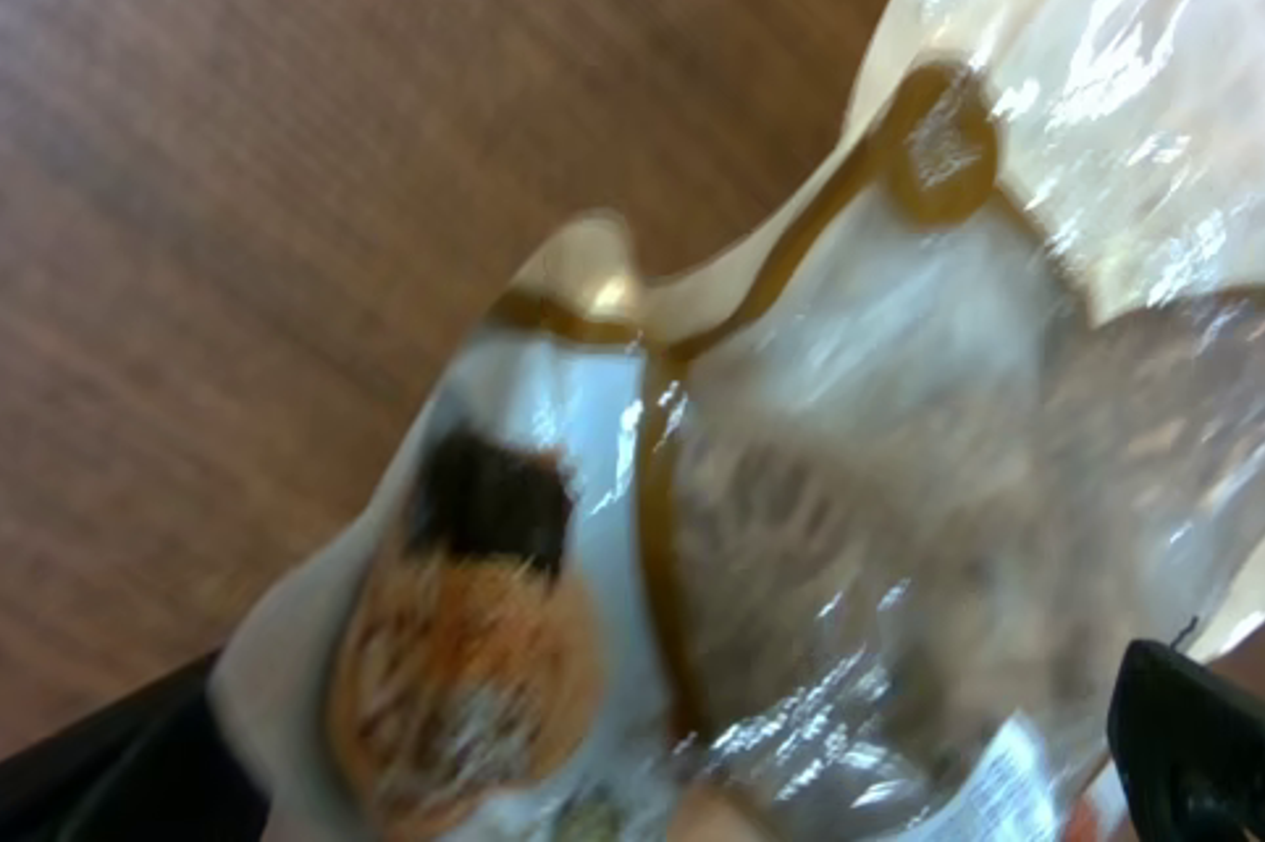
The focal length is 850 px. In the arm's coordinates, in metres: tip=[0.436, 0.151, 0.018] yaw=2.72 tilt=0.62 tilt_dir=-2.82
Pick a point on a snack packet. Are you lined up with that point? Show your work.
Snack packet: pixel (804, 499)
Spot straight below the gripper: (639, 634)
Gap right in the picture ≈ 0.026 m
Gap up in the picture ≈ 0.015 m
Picture right, in the arm's axes = (cos(yaw), sin(yaw)) = (cos(2.72), sin(2.72)) = (-0.912, 0.409)
Picture up, in the arm's axes = (-sin(yaw), cos(yaw)) = (-0.409, -0.912)
Move = gap right × picture right + gap up × picture up = 0.026 × (-0.912, 0.409) + 0.015 × (-0.409, -0.912) = (-0.030, -0.003) m
New position = tip + move = (0.436, 0.151) + (-0.030, -0.003) = (0.406, 0.148) m
Length of the move = √((-0.030)² + (-0.003)²) = 0.030 m
Lined up (within 0.02 m)? 0.030 ≥ 0.02, so no
